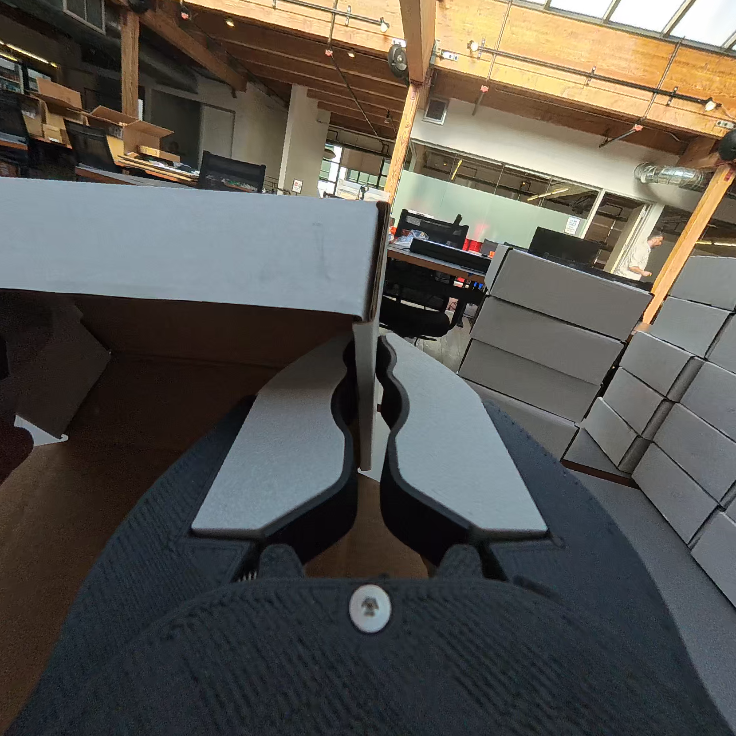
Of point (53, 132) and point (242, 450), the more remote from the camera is point (53, 132).
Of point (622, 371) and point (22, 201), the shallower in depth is point (22, 201).
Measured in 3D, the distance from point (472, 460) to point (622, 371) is 53.1 centimetres.
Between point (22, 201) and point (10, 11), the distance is 839.5 centimetres.
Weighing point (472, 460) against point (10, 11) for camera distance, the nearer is point (472, 460).
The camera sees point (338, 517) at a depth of 7.3 centimetres.
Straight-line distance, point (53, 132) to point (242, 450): 581.8 centimetres.
